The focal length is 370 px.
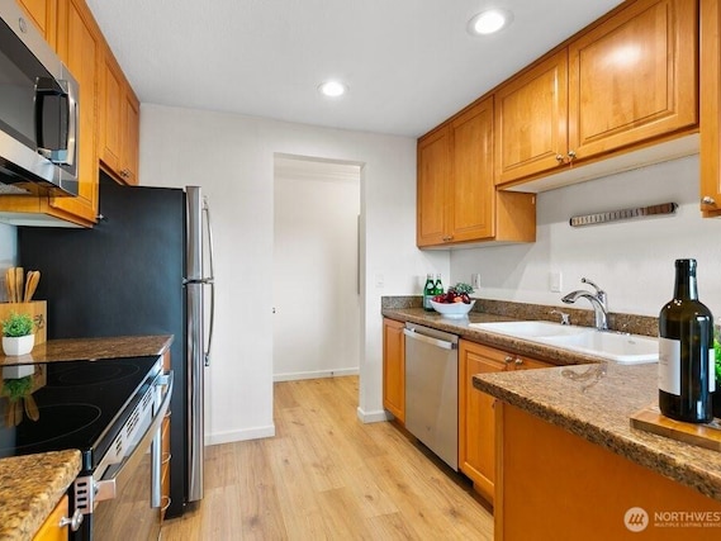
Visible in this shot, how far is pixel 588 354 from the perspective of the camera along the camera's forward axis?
1.39 m

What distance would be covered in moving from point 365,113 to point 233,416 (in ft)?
7.78

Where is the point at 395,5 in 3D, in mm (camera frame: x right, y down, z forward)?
(147, -1126, 1577)

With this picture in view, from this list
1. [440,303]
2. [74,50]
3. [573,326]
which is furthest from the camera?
[440,303]

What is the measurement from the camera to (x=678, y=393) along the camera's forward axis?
0.71 metres

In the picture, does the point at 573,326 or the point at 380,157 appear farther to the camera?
the point at 380,157

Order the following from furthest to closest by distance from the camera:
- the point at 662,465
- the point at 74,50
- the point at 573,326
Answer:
the point at 573,326 → the point at 74,50 → the point at 662,465

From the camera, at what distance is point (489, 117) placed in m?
2.35

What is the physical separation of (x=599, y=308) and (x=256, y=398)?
7.33 feet

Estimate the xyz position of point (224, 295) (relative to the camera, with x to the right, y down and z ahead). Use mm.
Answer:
(-977, 181, 2600)

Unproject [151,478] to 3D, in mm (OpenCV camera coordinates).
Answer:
(-722, 715, 1237)

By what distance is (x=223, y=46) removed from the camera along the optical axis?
5.99ft

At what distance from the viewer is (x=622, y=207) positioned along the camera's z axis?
1.93 metres

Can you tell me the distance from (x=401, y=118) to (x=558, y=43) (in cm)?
112

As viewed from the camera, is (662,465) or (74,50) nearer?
(662,465)

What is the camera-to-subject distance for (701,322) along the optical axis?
2.25 ft

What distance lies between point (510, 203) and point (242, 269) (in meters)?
1.87

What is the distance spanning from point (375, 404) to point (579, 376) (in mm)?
2187

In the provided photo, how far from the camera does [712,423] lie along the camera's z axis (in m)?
0.70

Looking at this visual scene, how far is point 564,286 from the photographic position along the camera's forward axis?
223 centimetres

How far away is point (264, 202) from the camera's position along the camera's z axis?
2700mm

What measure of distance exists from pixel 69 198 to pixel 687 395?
188cm

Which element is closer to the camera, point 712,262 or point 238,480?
point 712,262
